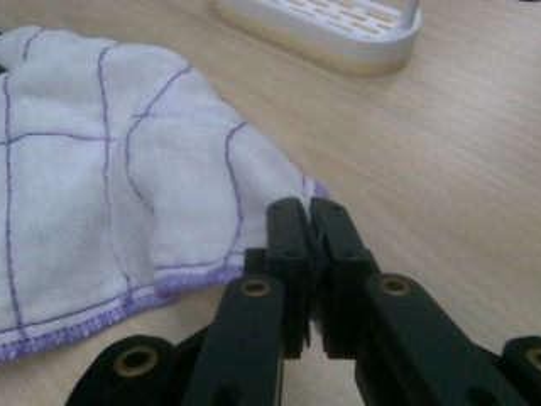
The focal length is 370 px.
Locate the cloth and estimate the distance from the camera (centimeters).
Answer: x=81, y=188, 17.1 cm
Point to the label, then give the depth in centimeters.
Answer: I'd need a view that shows the label, and this one doesn't.
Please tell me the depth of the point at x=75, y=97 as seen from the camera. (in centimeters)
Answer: 19.5 cm.
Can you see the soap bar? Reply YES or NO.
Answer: NO.
